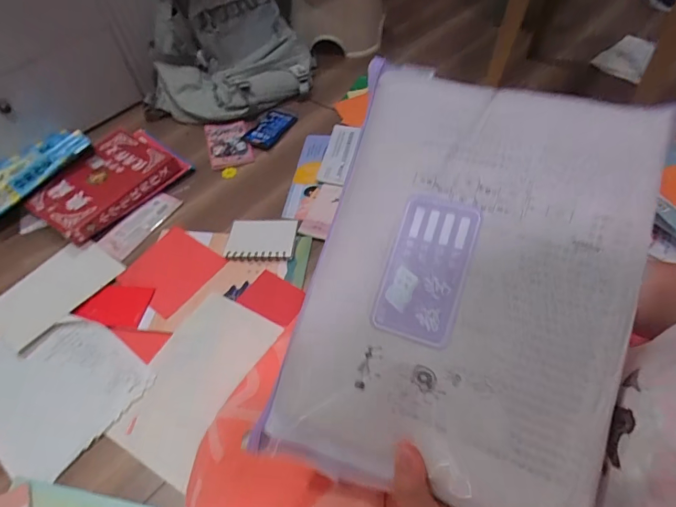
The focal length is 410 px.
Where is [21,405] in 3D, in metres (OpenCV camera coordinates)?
(-0.470, 0.225, 0.609)

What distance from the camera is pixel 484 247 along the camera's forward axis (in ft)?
0.89

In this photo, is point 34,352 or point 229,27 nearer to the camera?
point 34,352

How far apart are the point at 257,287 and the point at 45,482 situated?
14.92 inches

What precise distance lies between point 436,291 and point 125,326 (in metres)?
0.59

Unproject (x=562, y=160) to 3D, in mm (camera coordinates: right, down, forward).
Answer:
(154, -63, 281)

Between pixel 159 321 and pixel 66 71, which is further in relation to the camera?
pixel 66 71

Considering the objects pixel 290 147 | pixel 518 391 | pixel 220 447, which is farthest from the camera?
pixel 290 147

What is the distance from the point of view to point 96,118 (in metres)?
1.09

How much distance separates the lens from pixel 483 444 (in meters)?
0.25

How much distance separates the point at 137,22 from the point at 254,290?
727mm

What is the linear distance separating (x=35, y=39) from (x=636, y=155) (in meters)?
1.22

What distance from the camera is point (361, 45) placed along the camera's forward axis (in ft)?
4.67

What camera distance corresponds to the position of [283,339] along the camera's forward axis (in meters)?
0.58

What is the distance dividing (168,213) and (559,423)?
0.80 meters

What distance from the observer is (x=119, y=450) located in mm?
566

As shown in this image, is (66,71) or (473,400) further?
(66,71)

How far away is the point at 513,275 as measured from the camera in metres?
0.26

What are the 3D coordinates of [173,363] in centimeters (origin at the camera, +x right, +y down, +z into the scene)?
(-25.5, 17.1, 63.7)

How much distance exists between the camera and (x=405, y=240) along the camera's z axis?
28.6cm

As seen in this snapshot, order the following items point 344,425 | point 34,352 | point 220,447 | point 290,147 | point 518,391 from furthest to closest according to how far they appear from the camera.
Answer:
point 290,147 > point 34,352 > point 220,447 > point 344,425 > point 518,391

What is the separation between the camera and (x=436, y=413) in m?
0.26

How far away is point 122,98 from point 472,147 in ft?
3.56
